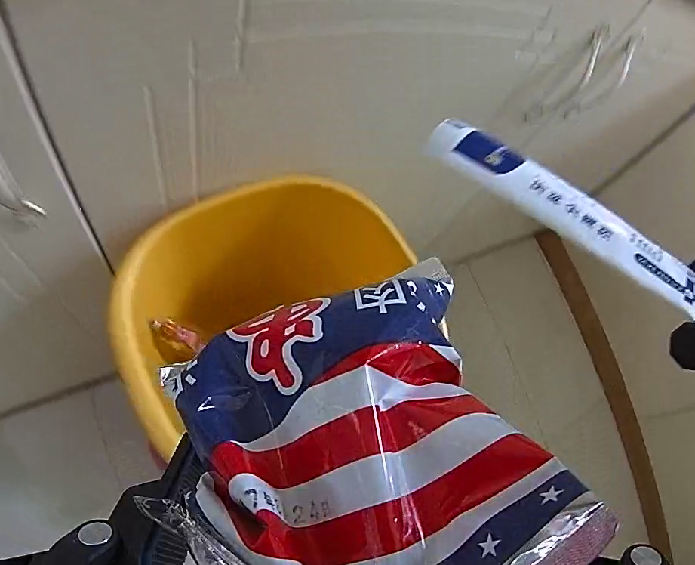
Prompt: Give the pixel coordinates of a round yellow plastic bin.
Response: (x=232, y=251)

